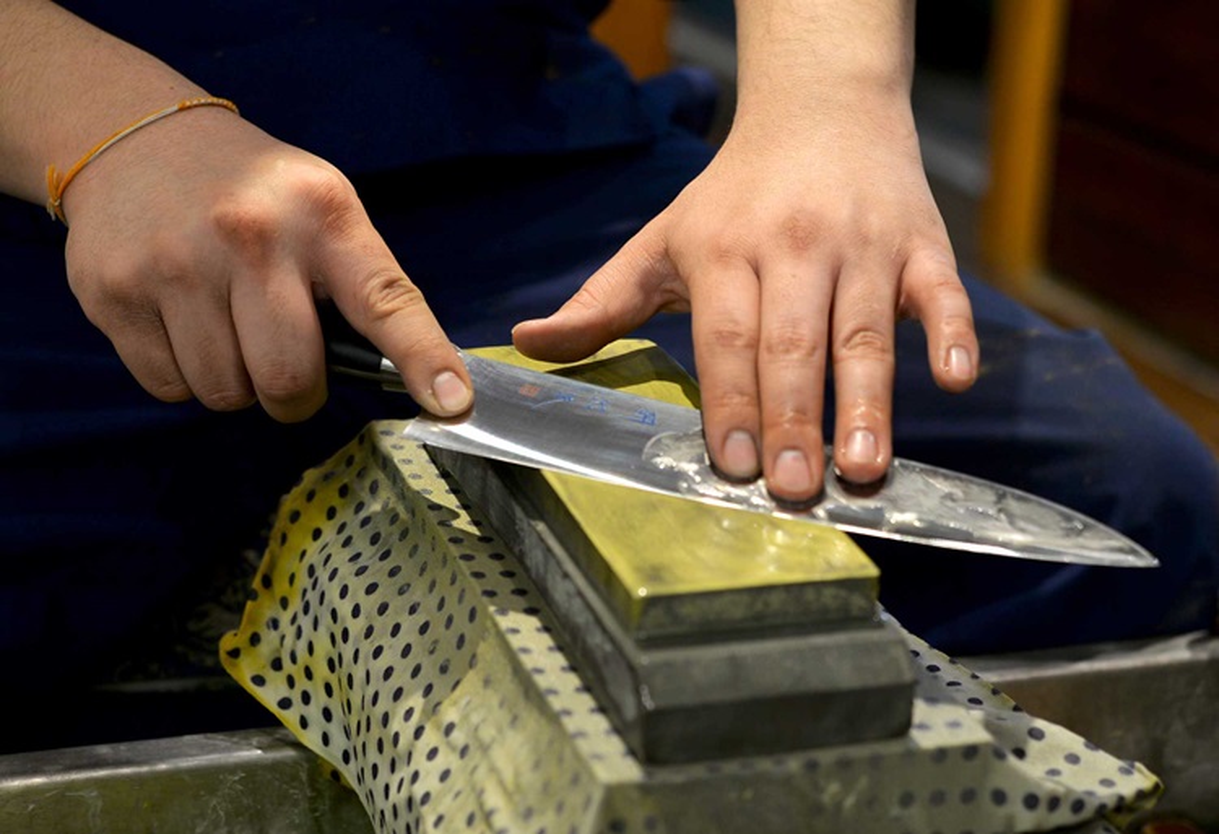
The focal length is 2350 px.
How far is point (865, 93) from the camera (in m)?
0.87
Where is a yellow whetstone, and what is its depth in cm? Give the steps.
Position in the image: (693, 535)
Endpoints: (475, 353), (868, 616)
Size in the image = √((868 − 475)² + (616 − 353)²) = 473 px
Physical size ≈ 14.0 cm
Distance = focal length × physical size / size in the image = 2350 × 14.0 / 473 = 69.6 cm
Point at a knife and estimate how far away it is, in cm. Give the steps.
Position in the image: (685, 465)
Endpoints: (334, 368), (1153, 563)
Size in the image = √((1153 − 334)² + (563 − 368)²) = 842 px
Physical size ≈ 27.0 cm
Distance = focal length × physical size / size in the image = 2350 × 27.0 / 842 = 75.4 cm
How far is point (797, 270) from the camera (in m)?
0.80
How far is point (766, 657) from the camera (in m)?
0.67
